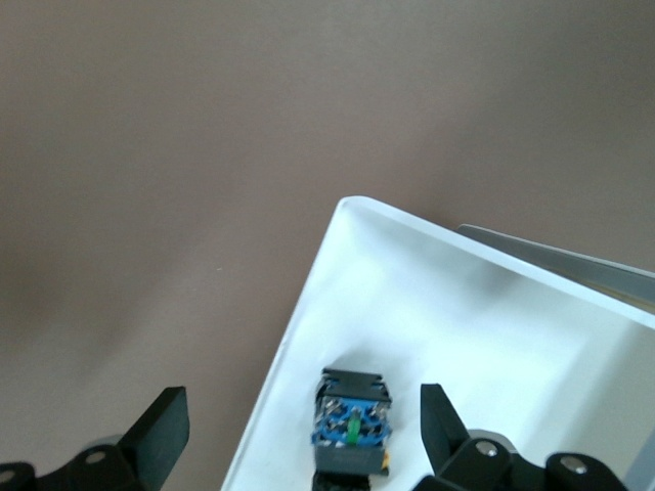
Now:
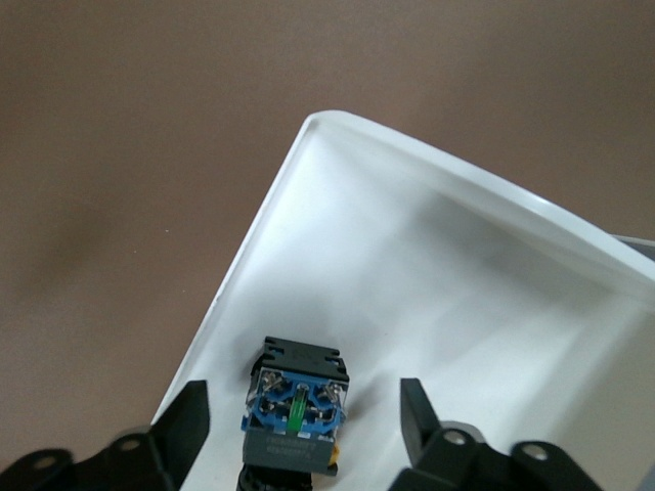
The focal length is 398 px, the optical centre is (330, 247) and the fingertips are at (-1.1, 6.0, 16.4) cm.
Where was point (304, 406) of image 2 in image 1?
[359, 423]
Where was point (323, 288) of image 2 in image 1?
[365, 328]
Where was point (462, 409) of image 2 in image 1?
[487, 416]
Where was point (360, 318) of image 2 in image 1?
[396, 348]
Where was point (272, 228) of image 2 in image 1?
[321, 287]
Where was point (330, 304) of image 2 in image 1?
[371, 339]
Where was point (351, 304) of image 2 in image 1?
[388, 338]
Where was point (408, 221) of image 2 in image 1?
[426, 274]
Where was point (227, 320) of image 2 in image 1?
[292, 360]
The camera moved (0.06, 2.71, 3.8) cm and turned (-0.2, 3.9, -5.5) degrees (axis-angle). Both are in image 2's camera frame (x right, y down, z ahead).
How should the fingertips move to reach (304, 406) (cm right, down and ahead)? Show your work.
Same point in image 1: (359, 423)
Lens distortion: small, but the parallax is too slight for a reliable depth
Depth ≈ 15.6 cm
Right of the camera = (x − centre x) × depth ÷ focal length = (304 − 330) × 15.6 ÷ 398 = -1.0 cm
Down from the camera = (y − centre y) × depth ÷ focal length = (406 − 247) × 15.6 ÷ 398 = 6.2 cm
From the fingertips = (right, down, depth) − fingertips = (-1.0, 6.2, 15.6) − (-1.1, 6.0, 16.4) = (0.1, 0.2, -0.8) cm
Would the fingertips close on that exact spot? yes
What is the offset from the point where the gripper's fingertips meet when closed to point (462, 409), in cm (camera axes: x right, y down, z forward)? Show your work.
Same point in image 1: (487, 416)
Lens distortion: small
Corrected for the turn = (487, 416) rotated by (0.2, -3.9, 5.5) degrees = (440, 423)
Disparity in x = 440 − 462 = -22 px
Pixels from centre = 440 − 330 = 110 px
Depth = (focal length × move right − pixels from centre × move ahead) ÷ disparity = (398 × 0.06 − 110 × 3.8) ÷ (-22) = (23.88 − 418) ÷ (-22) = -394.12 ÷ (-22) = 17.9 cm
Right of the camera = (x − centre x) × depth ÷ focal length = (462 − 330) × 17.9 ÷ 398 = 5.9 cm
Down from the camera = (y − centre y) × depth ÷ focal length = (409 − 247) × 17.9 ÷ 398 = 7.3 cm
From the fingertips = (right, down, depth) − fingertips = (5.9, 7.3, 17.9) − (-1.1, 6.0, 16.4) = (7.0, 1.3, 1.5) cm
Would the fingertips close on that exact spot? no
